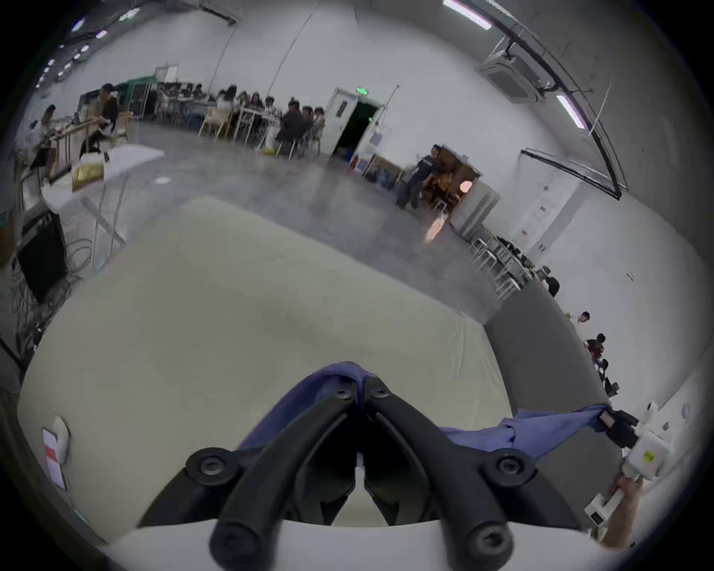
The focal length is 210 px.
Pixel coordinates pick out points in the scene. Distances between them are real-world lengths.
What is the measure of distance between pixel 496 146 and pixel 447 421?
24.694 ft

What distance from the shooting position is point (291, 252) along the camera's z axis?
0.930 meters

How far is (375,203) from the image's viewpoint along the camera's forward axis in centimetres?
409.7

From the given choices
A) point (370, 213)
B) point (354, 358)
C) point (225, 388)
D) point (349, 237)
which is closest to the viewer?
point (225, 388)

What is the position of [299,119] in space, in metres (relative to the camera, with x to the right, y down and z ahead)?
(-1.117, -3.244, 3.186)

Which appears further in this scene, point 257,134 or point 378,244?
point 257,134

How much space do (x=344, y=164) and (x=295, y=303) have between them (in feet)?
20.695

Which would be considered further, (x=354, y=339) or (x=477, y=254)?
(x=477, y=254)

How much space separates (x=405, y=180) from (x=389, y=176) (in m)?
0.491

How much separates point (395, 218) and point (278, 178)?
2.258m

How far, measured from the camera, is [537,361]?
79.9 centimetres

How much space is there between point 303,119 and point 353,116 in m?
2.588

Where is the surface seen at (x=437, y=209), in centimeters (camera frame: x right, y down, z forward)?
(275.1, -263.1, 665.4)

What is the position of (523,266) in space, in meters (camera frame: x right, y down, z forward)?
(4.092, -0.483, 4.176)

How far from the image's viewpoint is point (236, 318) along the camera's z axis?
58.7 cm

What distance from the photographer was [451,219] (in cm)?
631.1

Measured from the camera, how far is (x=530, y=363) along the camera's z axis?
83.6 cm

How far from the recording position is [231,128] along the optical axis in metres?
3.477

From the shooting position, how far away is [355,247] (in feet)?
7.614

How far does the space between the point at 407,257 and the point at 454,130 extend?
16.686ft

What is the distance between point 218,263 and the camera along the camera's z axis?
2.251ft

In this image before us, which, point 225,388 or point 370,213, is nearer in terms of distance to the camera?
point 225,388

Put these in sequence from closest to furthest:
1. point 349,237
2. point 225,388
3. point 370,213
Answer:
point 225,388
point 349,237
point 370,213
